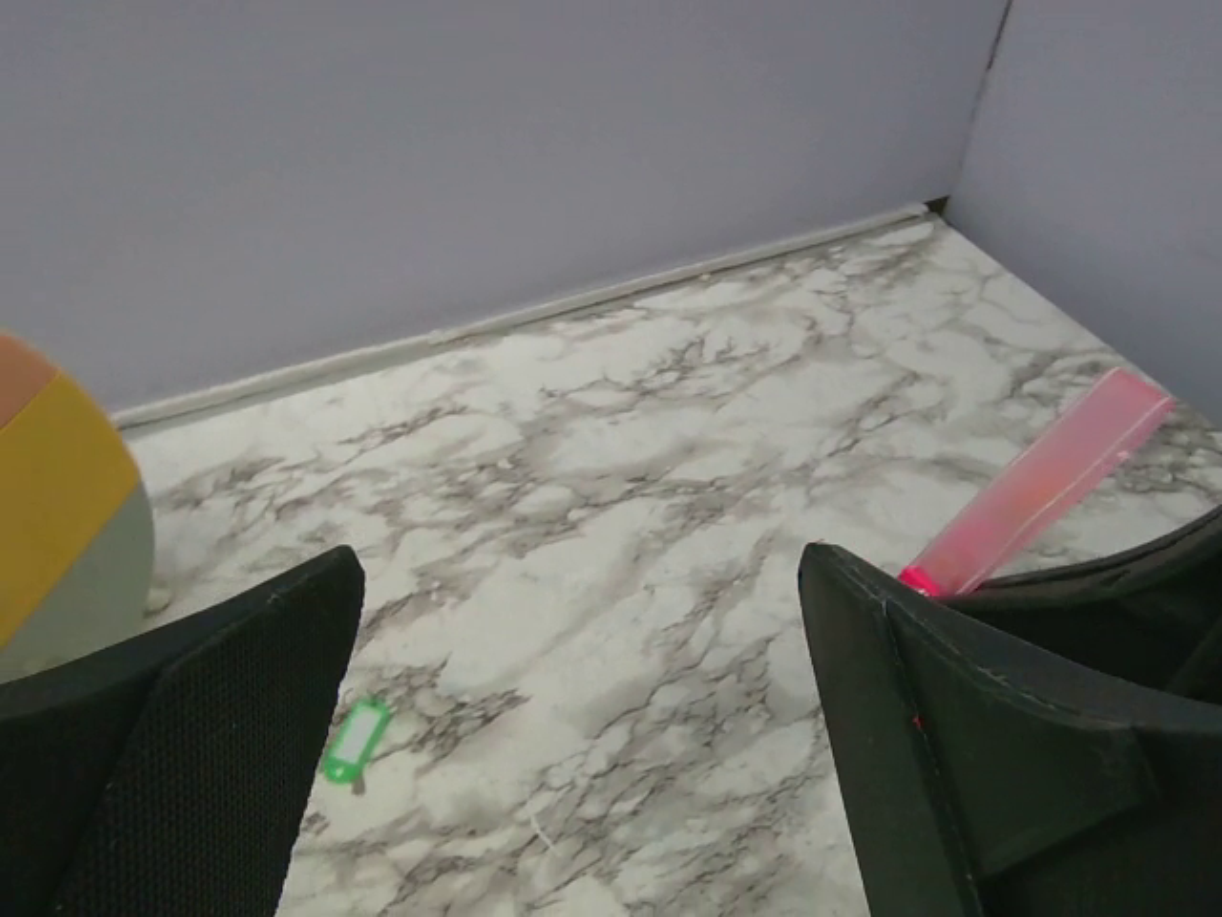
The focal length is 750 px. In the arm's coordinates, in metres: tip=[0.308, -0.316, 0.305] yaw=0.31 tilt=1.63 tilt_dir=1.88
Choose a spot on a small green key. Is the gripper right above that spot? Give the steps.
Small green key: pixel (350, 753)
Spot straight below the gripper: (613, 915)
Offset right in the image ~ -0.145 m
Offset up in the image ~ 0.080 m
Image right, in the arm's axes = (cos(yaw), sin(yaw)) = (cos(0.31), sin(0.31)) = (0.952, 0.305)
Image up, in the arm's axes = (-sin(yaw), cos(yaw)) = (-0.305, 0.952)
Move = offset right * image right + offset up * image up = -0.145 * (0.952, 0.305) + 0.080 * (-0.305, 0.952) = (-0.162, 0.032) m
Target = tip + move = (0.308, -0.316) + (-0.162, 0.032) = (0.146, -0.284) m
Length of the move = sqrt((-0.162)**2 + 0.032**2) = 0.165 m
Lined up (within 0.02 m)? 0.165 >= 0.02, so no
